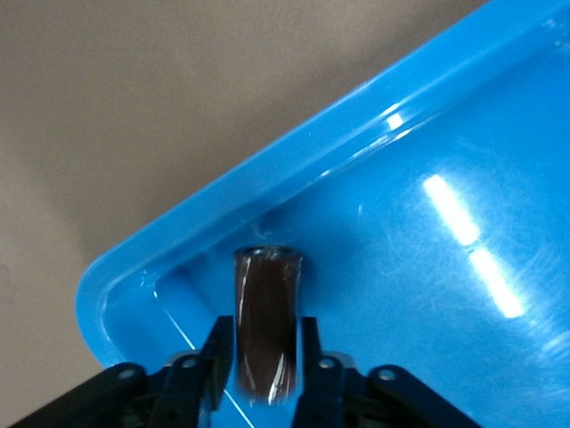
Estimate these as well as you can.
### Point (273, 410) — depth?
7.2 in.

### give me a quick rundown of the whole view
A glossy blue plastic tray with raised edges sits on a plain brownish surface. Black jaws reach in from the bottom of the frame, on either side of a shiny dark cylinder near the tray's corner. Bright light reflects off the tray on the right.

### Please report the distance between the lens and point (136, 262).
5.5 in.

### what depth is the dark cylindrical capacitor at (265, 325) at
5.7 in.

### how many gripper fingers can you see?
Two gripper fingers are visible.

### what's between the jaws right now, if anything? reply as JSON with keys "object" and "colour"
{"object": "shiny cylinder", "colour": "dark brown"}

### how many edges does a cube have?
12 edges

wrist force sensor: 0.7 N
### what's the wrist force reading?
0.7 N

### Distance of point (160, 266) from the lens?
6.0 in.

